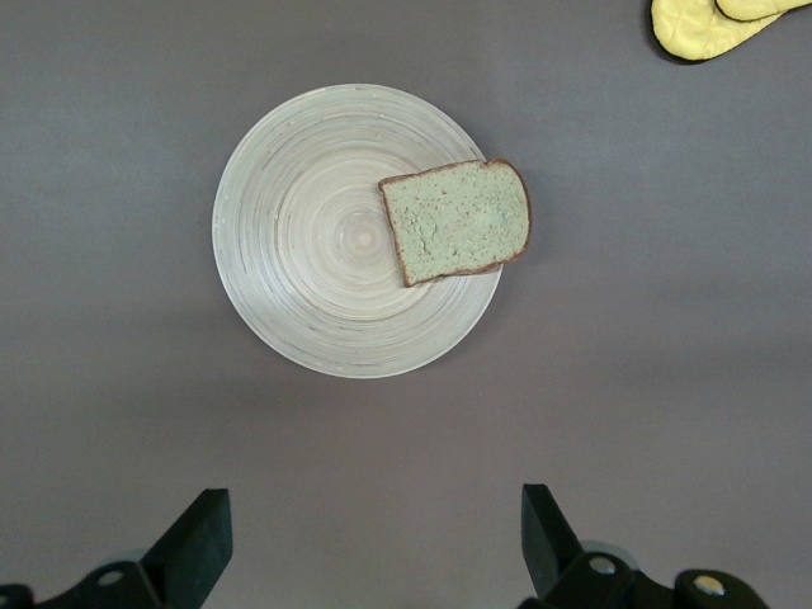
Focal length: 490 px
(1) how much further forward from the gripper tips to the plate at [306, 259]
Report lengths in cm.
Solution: 38.6cm
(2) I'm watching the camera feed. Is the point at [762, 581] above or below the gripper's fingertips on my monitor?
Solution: below
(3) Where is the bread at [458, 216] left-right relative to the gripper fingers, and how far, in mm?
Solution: right 59mm
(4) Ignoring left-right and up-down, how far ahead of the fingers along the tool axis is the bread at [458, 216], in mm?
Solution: 344mm
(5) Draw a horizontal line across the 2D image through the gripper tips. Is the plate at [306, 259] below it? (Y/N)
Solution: N
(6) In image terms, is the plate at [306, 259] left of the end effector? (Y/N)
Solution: Y
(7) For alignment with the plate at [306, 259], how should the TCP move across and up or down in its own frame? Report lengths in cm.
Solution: left 10.4cm / up 8.4cm
